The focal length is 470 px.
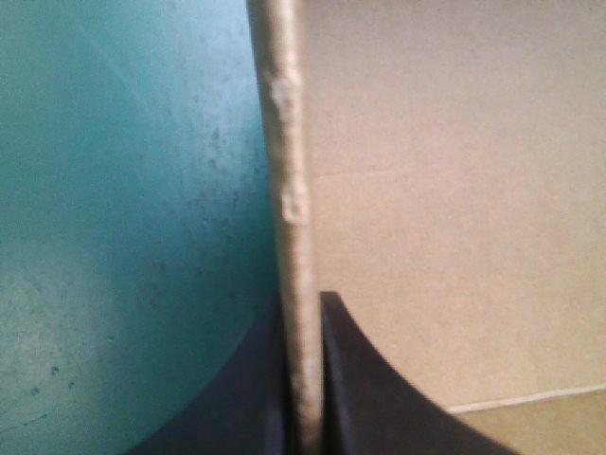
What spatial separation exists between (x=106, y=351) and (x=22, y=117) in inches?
4.49

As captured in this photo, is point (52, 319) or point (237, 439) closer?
point (237, 439)

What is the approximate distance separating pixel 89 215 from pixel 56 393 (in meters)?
0.083

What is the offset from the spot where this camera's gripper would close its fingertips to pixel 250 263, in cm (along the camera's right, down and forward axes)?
(-2.6, -0.2, 11.1)

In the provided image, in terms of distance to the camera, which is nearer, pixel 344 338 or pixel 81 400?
pixel 344 338

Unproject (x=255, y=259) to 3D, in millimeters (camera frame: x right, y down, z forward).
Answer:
(-22, 27, 231)

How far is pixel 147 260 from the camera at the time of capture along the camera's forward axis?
8.80 inches

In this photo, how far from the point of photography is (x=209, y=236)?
22.7cm

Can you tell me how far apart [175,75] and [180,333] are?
0.406 ft

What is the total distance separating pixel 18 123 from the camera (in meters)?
0.215

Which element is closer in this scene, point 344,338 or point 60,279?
point 344,338

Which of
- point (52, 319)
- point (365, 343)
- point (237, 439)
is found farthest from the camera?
point (52, 319)

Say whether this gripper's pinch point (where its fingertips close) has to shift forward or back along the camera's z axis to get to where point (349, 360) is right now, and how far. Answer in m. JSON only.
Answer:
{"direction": "back", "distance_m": 0.037}

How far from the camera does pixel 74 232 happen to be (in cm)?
21.8

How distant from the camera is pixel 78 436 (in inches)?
8.61

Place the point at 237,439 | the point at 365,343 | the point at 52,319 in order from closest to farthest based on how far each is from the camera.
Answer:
the point at 237,439 → the point at 365,343 → the point at 52,319

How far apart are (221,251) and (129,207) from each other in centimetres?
4.8

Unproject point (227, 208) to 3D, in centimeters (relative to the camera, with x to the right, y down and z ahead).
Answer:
(-3.5, 0.2, 22.8)

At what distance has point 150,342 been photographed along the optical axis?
0.225 meters

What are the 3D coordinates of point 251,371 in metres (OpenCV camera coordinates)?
(-0.008, 0.029, 0.081)

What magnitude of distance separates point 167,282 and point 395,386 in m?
0.170

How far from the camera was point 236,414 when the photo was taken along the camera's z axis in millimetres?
68

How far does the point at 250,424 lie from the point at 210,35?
0.199 m

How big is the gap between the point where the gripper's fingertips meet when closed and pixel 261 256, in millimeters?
113

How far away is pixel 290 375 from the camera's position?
8.6 cm

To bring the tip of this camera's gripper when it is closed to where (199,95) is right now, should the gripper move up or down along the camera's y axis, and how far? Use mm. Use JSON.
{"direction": "up", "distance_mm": 84}

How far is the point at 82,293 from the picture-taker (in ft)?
0.716
